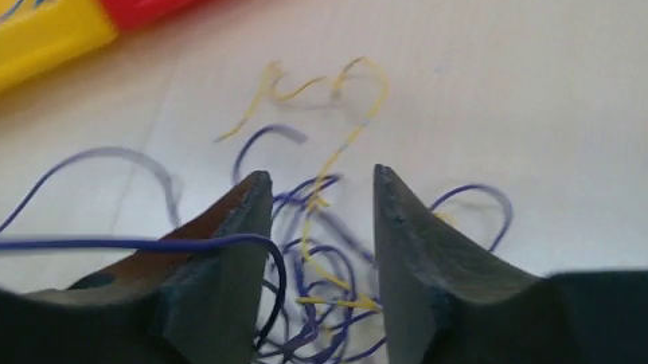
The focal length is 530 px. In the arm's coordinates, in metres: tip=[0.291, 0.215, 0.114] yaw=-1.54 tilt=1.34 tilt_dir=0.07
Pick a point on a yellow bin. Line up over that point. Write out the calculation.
Yellow bin: pixel (0, 50)
Going straight down, the gripper lands at: (360, 252)
Error right in the image ≈ -0.157 m
Error up in the image ≈ 0.086 m
Image right, in the arm's axes = (cos(yaw), sin(yaw)) = (cos(-1.54), sin(-1.54)) = (0.031, -1.000)
Image up, in the arm's axes = (-sin(yaw), cos(yaw)) = (1.000, 0.031)
Move = error right × image right + error up × image up = -0.157 × (0.031, -1.000) + 0.086 × (1.000, 0.031) = (0.081, 0.160) m
Goal = tip + move = (0.291, 0.215) + (0.081, 0.160) = (0.372, 0.375) m
Distance to move = √(0.081² + 0.160²) = 0.179 m
Lined up already (within 0.02 m)? 0.179 ≥ 0.02, so no
